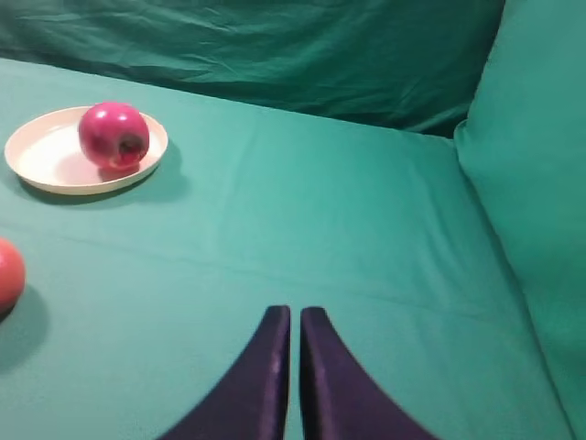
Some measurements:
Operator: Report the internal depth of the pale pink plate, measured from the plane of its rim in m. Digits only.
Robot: 0.018
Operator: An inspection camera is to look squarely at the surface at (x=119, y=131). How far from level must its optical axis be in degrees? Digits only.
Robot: 27
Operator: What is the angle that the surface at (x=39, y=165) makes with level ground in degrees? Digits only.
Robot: 3
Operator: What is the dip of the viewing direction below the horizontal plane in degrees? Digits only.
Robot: 41
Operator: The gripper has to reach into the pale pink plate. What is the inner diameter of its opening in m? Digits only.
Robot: 0.173
